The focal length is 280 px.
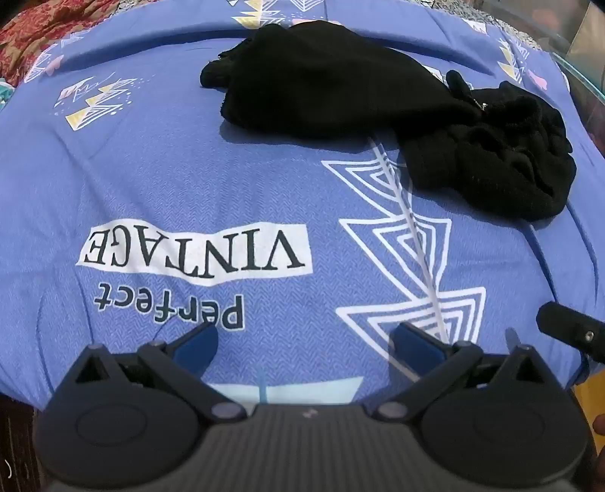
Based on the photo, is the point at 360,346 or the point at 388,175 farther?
the point at 388,175

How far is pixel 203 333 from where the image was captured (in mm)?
119

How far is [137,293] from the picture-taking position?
0.14 metres

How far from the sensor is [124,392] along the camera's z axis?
0.06 metres

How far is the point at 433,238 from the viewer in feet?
0.59

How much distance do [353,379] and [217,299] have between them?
3.22 inches

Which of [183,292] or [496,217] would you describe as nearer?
[183,292]

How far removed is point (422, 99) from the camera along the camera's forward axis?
0.20 meters

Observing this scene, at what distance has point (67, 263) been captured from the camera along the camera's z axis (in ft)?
0.46

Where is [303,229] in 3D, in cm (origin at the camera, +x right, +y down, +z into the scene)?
(-0.4, -1.9, 17.0)

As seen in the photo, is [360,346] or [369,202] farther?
[369,202]

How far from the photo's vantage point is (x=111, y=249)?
14.9 centimetres

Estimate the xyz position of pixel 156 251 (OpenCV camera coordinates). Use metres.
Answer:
(-0.093, -0.005, 0.153)

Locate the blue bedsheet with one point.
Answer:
(151, 189)

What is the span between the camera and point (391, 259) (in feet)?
0.55

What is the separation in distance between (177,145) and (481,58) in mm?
637

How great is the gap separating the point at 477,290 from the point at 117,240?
238 millimetres

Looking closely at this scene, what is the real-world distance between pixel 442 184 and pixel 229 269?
0.17 m
